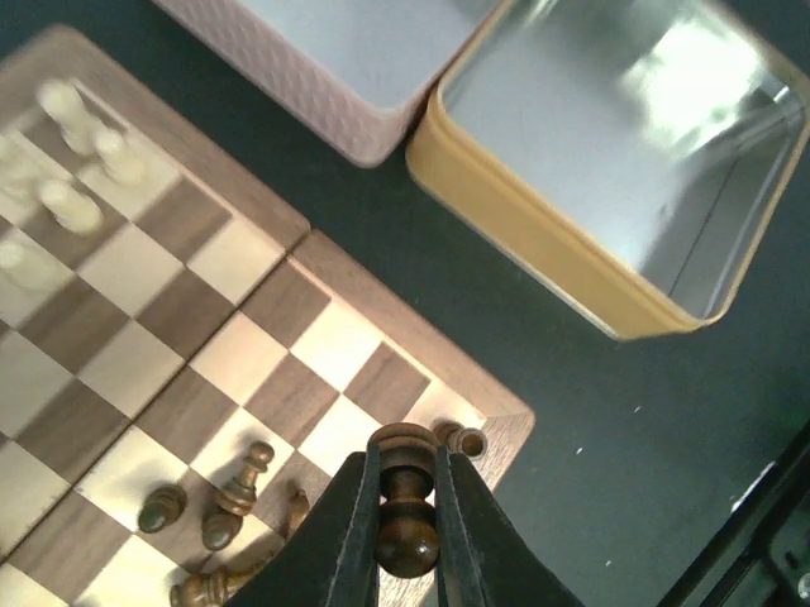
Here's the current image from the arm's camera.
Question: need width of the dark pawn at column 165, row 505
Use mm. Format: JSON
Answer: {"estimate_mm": 13}

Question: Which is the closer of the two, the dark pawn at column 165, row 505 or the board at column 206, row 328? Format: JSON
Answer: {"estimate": "dark pawn"}

